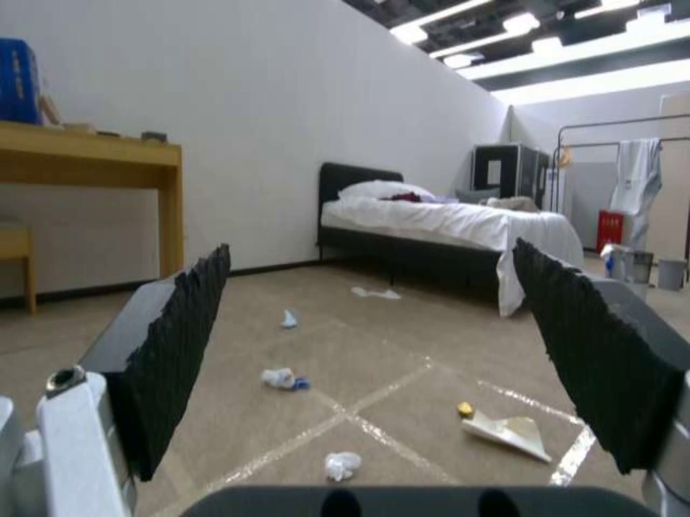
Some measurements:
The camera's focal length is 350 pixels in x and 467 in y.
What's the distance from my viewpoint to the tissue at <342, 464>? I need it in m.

0.95 m

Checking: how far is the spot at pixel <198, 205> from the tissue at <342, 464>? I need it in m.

2.32 m

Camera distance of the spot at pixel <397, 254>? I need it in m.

3.03 m

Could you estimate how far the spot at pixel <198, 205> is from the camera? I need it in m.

2.80 m

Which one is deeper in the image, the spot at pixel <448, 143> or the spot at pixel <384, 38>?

The spot at pixel <448, 143>

